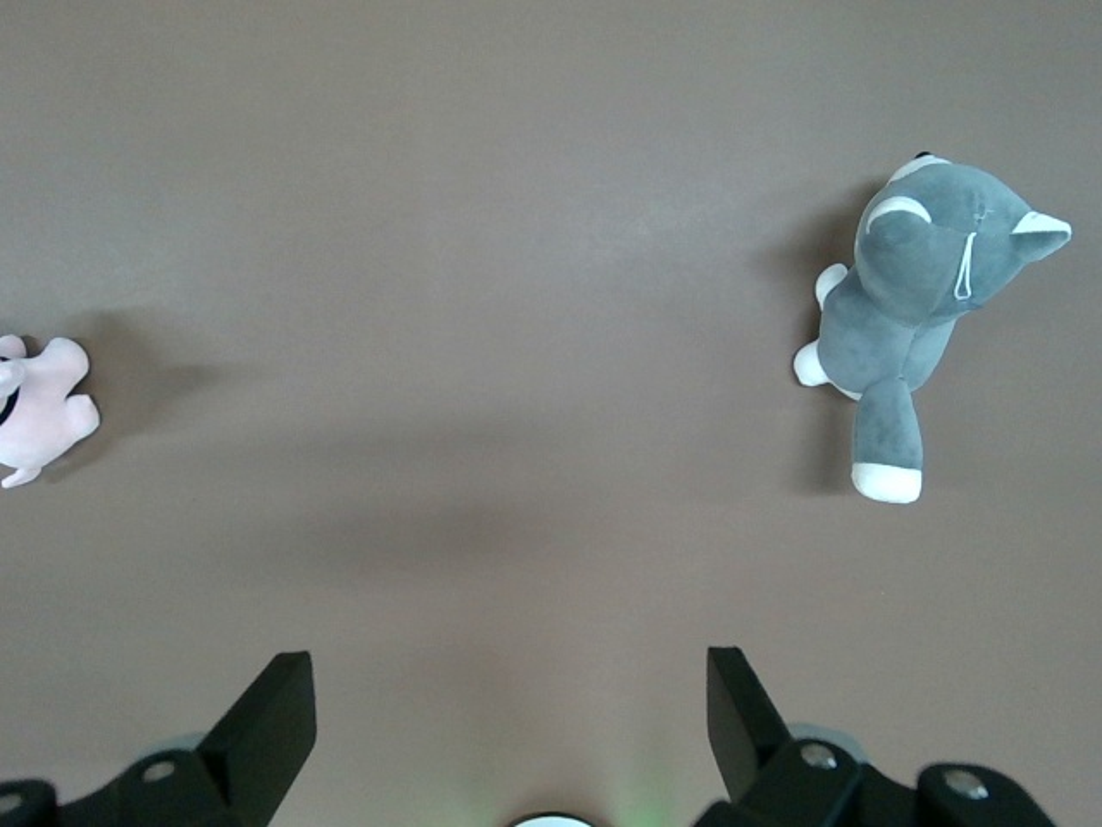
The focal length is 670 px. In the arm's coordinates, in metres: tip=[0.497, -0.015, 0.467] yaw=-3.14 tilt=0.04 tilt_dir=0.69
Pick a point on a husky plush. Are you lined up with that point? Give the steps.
Husky plush: pixel (947, 233)
Where the gripper would land: (553, 408)
Gap right in the image ≈ 0.279 m
Gap up in the image ≈ 0.140 m
Image right, in the arm's axes = (cos(yaw), sin(yaw)) = (cos(-3.14), sin(-3.14)) = (-1.000, -0.002)
Image up, in the arm's axes = (-sin(yaw), cos(yaw)) = (0.002, -1.000)
Move = gap right × image right + gap up × image up = 0.279 × (-1.000, -0.002) + 0.140 × (0.002, -1.000) = (-0.279, -0.141) m
New position = tip + move = (0.497, -0.015) + (-0.279, -0.141) = (0.218, -0.156) m
Distance to move = √((-0.279)² + (-0.141)²) = 0.313 m
Lined up (within 0.02 m)? 0.313 ≥ 0.02, so no
